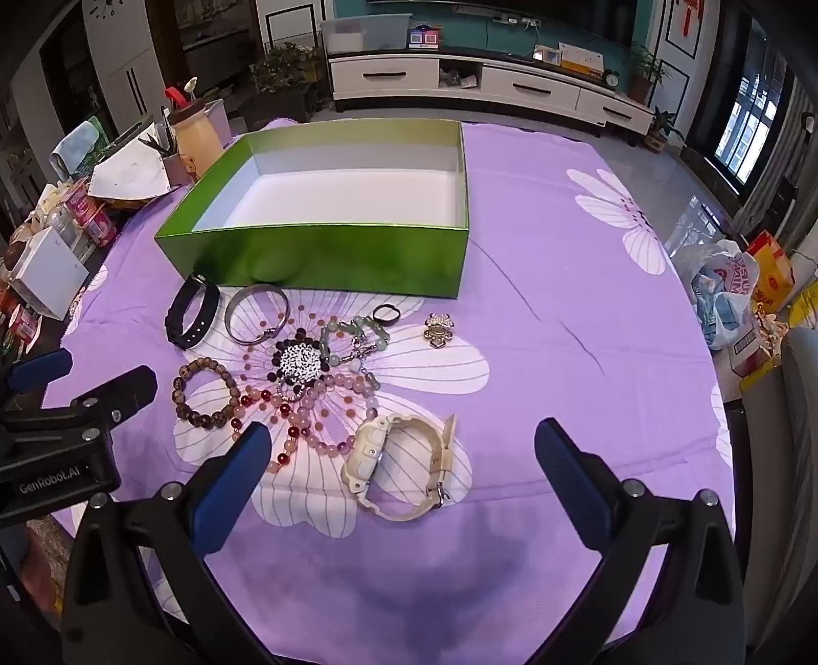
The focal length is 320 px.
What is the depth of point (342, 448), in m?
0.191
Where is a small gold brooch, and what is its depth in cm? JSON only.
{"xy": [439, 330], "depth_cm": 23.0}
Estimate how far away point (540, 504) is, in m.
0.171
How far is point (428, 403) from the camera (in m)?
0.211
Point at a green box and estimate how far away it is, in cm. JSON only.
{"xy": [327, 255], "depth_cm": 22.3}
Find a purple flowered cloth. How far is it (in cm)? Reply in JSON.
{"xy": [562, 317], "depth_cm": 24.5}
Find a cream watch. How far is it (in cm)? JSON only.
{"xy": [403, 468], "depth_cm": 18.8}
